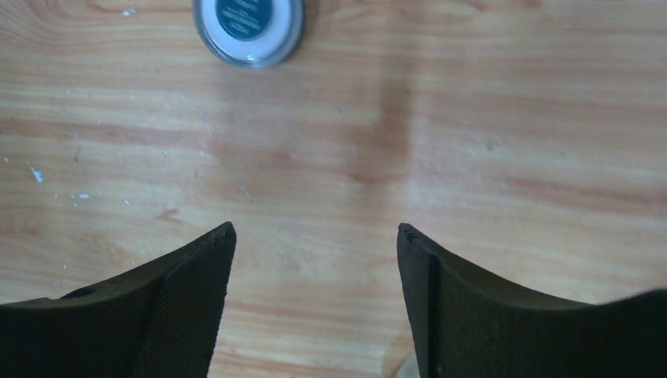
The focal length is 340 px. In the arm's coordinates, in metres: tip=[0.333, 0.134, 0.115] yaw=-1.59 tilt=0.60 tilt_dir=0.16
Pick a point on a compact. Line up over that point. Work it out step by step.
Compact: pixel (248, 29)
Where the gripper would land: (339, 175)
Gap right in the picture ≈ -0.053 m
Gap up in the picture ≈ 0.095 m
Picture right, in the arm's axes = (cos(yaw), sin(yaw)) = (cos(-1.59), sin(-1.59)) = (-0.019, -1.000)
Picture up, in the arm's axes = (-sin(yaw), cos(yaw)) = (1.000, -0.019)
Move = gap right · picture right + gap up · picture up = -0.053 · (-0.019, -1.000) + 0.095 · (1.000, -0.019) = (0.096, 0.051) m
Target = tip + move = (0.333, 0.134) + (0.096, 0.051) = (0.429, 0.185) m
Length of the move = √(0.096² + 0.051²) = 0.109 m
Lined up before the move (within 0.02 m)? 0.109 ≥ 0.02, so no
